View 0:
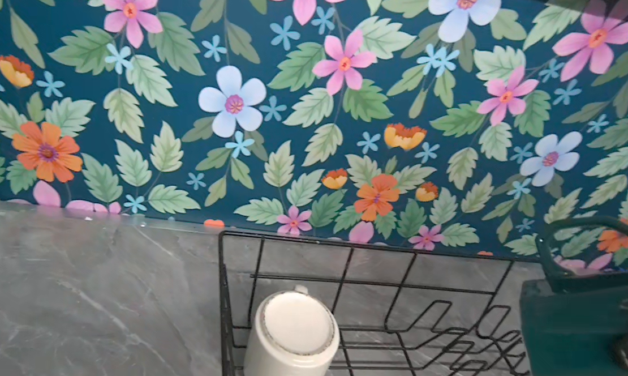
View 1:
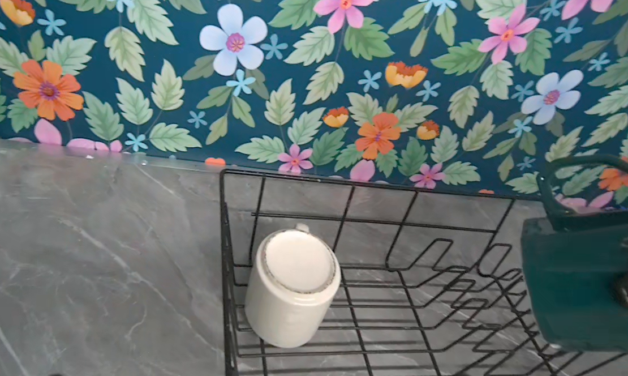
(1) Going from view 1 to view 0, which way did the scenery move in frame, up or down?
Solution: down
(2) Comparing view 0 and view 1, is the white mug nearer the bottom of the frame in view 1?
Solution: no
